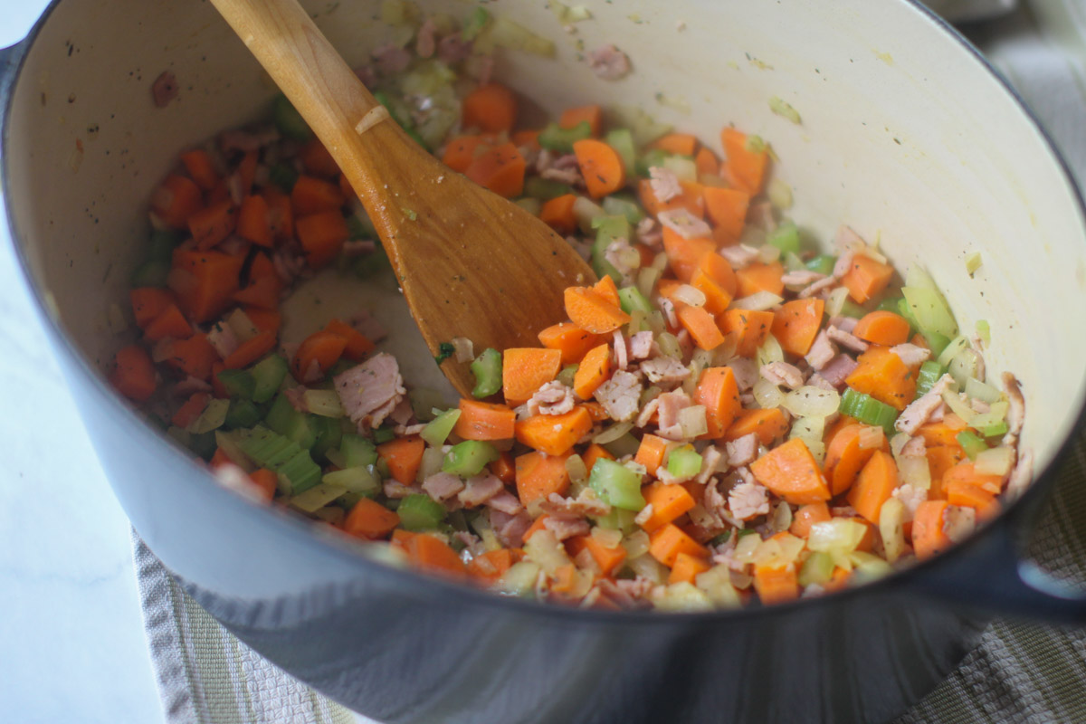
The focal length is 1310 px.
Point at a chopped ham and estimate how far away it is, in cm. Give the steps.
Position in the image: (370, 390)
Edge pixels: (351, 420), (395, 357)
Size in the image = sqrt((395 - 351)**2 + (420 - 357)**2) = 77 px
True size ~ 2.0 cm
Depth = focal length * true size / size in the image = 1310 * 2.0 / 77 = 34.0 cm
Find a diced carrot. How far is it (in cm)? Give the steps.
Position in the image: (792, 473)
Edge pixels: (761, 456), (829, 496)
Size in the image = sqrt((829 - 761)**2 + (496 - 456)**2) = 79 px
True size ~ 2.0 cm
Depth = focal length * true size / size in the image = 1310 * 2.0 / 79 = 33.2 cm
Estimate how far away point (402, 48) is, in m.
0.392
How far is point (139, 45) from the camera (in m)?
0.343
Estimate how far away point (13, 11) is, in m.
0.416
